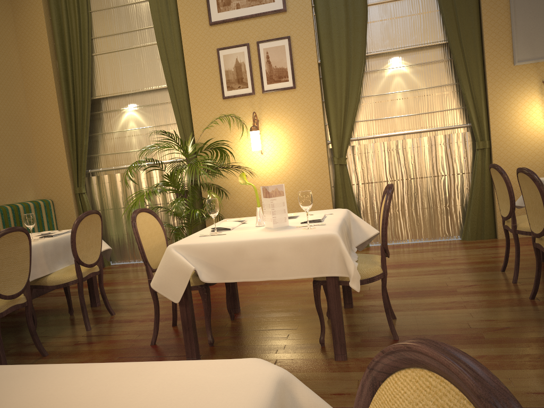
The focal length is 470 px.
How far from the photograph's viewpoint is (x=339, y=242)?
258cm

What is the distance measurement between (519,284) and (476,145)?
7.02ft

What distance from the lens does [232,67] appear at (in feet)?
19.0

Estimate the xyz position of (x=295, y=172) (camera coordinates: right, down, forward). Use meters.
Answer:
(0.28, -0.39, 5.78)

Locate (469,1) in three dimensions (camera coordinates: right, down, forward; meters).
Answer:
(2.17, -2.23, 5.19)

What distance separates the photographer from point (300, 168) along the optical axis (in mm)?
5762

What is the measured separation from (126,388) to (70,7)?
647cm

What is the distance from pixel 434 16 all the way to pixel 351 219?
10.4 ft

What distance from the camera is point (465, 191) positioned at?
557 centimetres

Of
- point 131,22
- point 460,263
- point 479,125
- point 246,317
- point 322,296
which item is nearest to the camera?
point 246,317

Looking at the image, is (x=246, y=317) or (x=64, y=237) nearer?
(x=246, y=317)

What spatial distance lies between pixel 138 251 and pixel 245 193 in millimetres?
1809

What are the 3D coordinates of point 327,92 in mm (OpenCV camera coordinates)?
(663, -1328, 5623)

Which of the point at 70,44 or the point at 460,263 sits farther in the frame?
the point at 70,44

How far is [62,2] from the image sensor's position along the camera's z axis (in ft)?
20.3

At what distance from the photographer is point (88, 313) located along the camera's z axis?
428cm

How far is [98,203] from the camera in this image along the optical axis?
6.60 meters

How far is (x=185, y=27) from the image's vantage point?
586 cm

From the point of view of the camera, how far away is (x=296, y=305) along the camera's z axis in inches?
150

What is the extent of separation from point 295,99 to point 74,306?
3.34 m

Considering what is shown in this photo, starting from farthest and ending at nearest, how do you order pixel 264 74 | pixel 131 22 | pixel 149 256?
pixel 131 22
pixel 264 74
pixel 149 256

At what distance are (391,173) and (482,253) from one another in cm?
144

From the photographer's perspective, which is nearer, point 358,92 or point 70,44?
point 358,92
